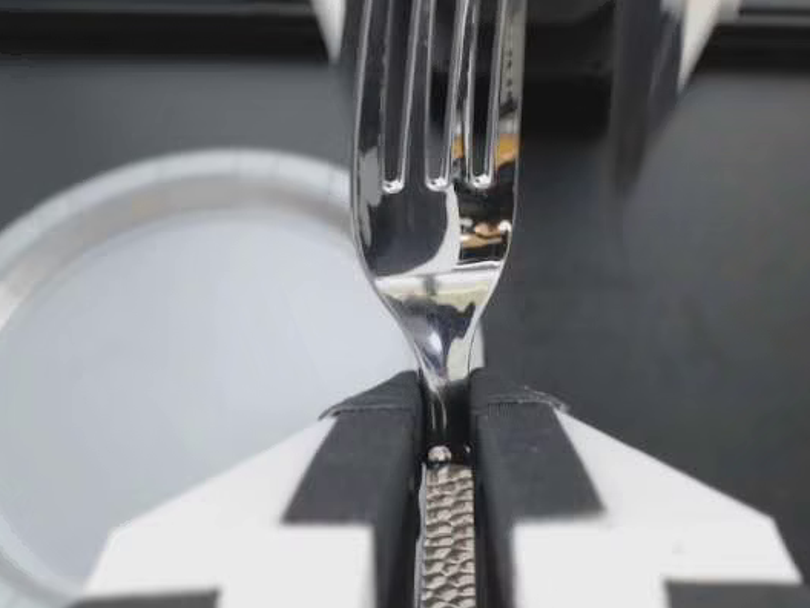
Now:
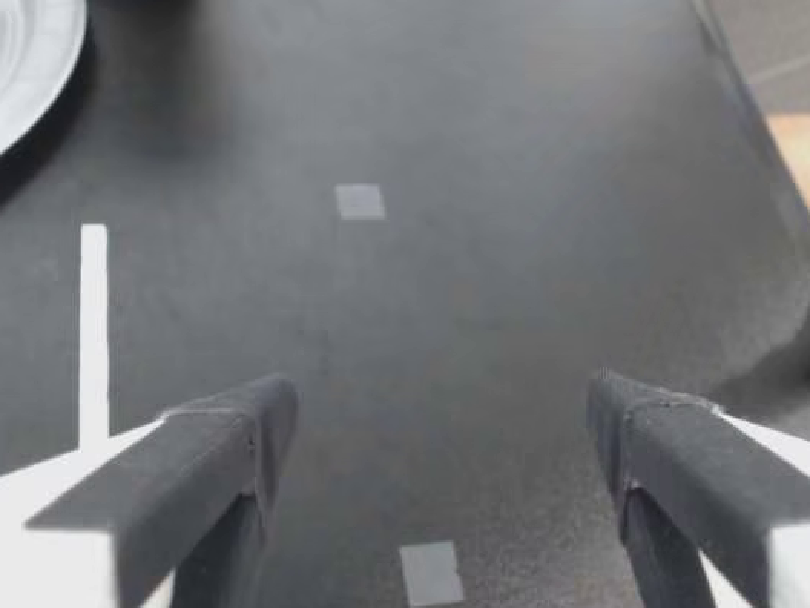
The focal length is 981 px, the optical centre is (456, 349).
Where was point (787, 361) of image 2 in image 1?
out of view
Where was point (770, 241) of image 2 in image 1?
out of view
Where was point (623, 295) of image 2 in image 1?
out of view
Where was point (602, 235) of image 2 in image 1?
out of view
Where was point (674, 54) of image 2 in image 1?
out of view
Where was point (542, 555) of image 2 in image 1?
out of view
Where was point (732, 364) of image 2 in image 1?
out of view
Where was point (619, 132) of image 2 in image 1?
out of view
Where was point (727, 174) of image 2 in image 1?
out of view
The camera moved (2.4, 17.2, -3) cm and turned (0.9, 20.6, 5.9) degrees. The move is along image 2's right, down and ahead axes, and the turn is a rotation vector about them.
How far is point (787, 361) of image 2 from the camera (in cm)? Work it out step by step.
Same point in image 1: out of view, so can't triangulate
Depth by eye ≈ 40.4 cm
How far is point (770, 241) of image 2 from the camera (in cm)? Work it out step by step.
Same point in image 1: out of view, so can't triangulate
Depth by eye ≈ 43.8 cm
